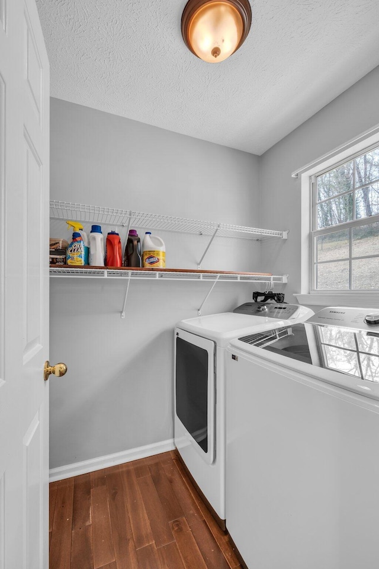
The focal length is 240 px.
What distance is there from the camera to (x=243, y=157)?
235cm

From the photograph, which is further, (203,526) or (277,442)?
(203,526)

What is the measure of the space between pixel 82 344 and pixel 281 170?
2.18 m

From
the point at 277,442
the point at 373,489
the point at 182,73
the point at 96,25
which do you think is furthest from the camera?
the point at 182,73

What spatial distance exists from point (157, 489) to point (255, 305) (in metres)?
1.45

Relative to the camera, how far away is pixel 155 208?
6.47 ft

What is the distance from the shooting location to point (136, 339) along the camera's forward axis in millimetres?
1871

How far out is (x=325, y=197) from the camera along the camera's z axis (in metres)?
1.94

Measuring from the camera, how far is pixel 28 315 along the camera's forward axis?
697mm

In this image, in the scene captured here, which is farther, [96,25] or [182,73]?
[182,73]

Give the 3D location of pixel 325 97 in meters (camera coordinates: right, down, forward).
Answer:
(0.95, -1.30, 1.68)

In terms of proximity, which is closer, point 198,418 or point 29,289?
point 29,289

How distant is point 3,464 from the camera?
20.1 inches

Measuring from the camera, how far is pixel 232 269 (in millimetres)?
2275

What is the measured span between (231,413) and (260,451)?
0.77ft

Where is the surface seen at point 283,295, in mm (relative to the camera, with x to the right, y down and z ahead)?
(805, 93, 2068)

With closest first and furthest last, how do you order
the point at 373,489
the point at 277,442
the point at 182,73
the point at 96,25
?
the point at 373,489 < the point at 277,442 < the point at 96,25 < the point at 182,73

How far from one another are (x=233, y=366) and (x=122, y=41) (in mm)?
1805

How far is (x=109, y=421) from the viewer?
1790 mm

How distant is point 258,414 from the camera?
3.25ft

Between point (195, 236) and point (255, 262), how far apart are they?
71 cm

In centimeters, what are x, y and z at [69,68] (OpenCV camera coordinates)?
(-72, -130, 146)

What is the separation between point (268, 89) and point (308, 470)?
2.08m
